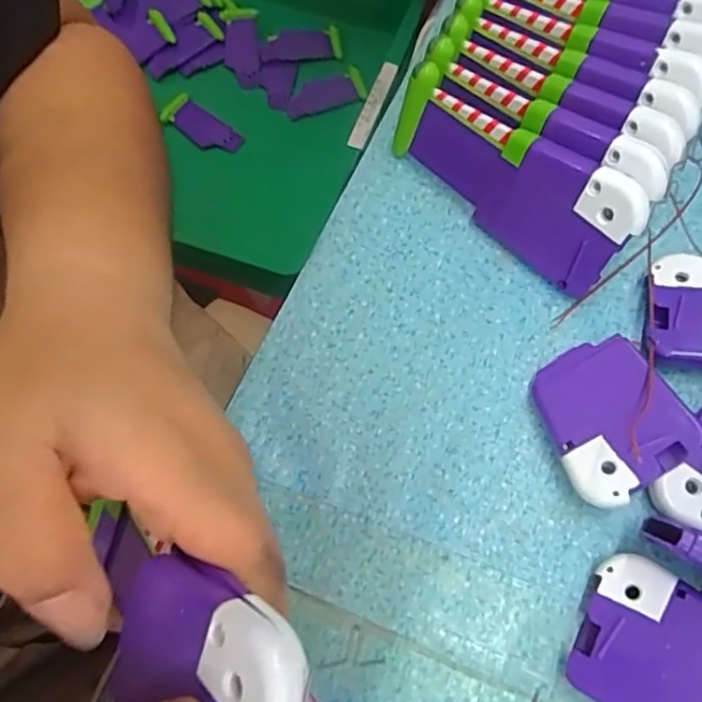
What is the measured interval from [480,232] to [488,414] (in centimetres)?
8.7

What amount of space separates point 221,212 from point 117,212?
482mm

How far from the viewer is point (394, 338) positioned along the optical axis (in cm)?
27.0

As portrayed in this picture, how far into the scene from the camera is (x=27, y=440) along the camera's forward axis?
0.156 metres

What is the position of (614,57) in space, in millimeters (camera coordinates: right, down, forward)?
(112, -123, 256)

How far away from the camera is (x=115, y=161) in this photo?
26.1cm

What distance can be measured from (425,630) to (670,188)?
7.78 inches

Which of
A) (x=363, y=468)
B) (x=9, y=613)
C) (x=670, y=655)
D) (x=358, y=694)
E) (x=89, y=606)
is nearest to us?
(x=89, y=606)

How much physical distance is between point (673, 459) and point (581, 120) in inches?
5.52

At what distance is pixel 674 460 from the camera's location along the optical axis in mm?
223

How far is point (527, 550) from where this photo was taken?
231mm

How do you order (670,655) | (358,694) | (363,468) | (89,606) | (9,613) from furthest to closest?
1. (9,613)
2. (363,468)
3. (358,694)
4. (670,655)
5. (89,606)

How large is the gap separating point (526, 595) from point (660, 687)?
0.054m

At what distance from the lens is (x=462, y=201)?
0.943 ft

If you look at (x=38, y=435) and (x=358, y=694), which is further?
(x=358, y=694)

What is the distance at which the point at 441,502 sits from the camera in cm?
24.2

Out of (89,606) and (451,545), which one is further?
(451,545)

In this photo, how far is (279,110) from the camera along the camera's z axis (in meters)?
0.706

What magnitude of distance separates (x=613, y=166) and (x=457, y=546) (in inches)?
6.38

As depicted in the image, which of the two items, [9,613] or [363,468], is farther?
[9,613]

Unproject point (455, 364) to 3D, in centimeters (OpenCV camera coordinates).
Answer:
(4.6, 0.6, 26.2)

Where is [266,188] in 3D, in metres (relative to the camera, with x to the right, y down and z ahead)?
(-0.089, -0.175, 0.692)

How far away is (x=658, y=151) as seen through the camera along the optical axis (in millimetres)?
231
